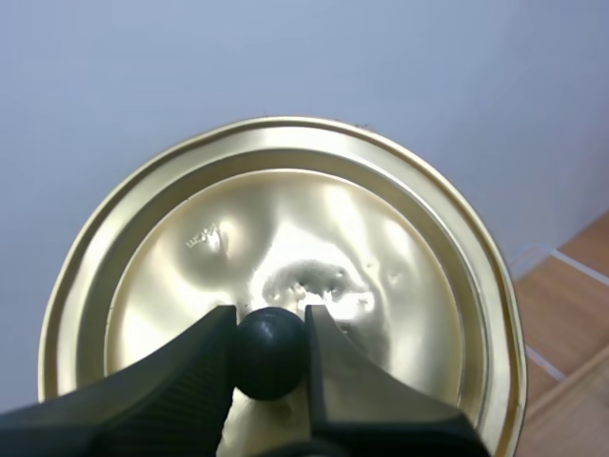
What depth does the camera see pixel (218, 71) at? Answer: 10.2 in from the camera.
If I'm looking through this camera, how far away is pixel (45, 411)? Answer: Maybe 2.4 in.
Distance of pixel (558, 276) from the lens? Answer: Around 23.0 in.
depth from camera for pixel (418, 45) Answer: Somewhere near 12.7 in.
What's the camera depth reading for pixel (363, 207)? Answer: Around 6.0 in.
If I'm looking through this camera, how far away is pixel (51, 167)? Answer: The depth is 9.4 in.
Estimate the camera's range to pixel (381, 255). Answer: The depth is 5.8 in.
